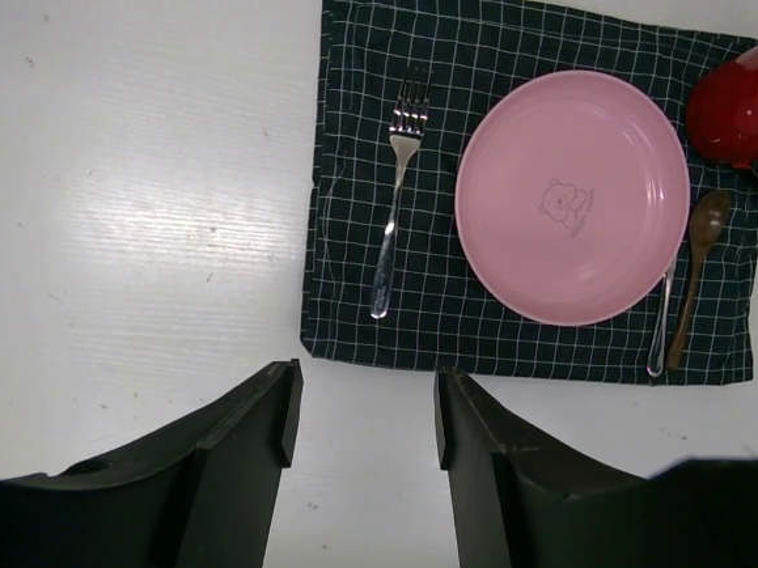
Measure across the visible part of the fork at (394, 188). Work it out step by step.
True size: about 18.5 cm
Edges: (370, 304), (419, 69)
Size in pixels = sqrt((419 - 370)^2 + (304 - 69)^2) = 240 px
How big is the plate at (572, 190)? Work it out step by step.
True size: about 19.9 cm
Edges: (572, 71), (572, 325)
Size in pixels = 325 - 71 = 254 px
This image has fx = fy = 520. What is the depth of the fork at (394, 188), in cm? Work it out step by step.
Depth = focal length * true size / size in pixels = 520 * 18.5 / 240 = 40.1 cm
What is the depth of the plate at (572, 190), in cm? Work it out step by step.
Depth = focal length * true size / size in pixels = 520 * 19.9 / 254 = 40.7 cm
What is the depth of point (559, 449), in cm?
8.6
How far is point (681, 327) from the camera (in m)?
0.454
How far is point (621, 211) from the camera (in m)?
0.435
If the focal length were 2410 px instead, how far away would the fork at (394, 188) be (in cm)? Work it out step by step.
Depth = focal length * true size / size in pixels = 2410 * 18.5 / 240 = 185.8 cm
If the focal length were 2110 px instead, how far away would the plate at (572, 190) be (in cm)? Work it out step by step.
Depth = focal length * true size / size in pixels = 2110 * 19.9 / 254 = 165.3 cm
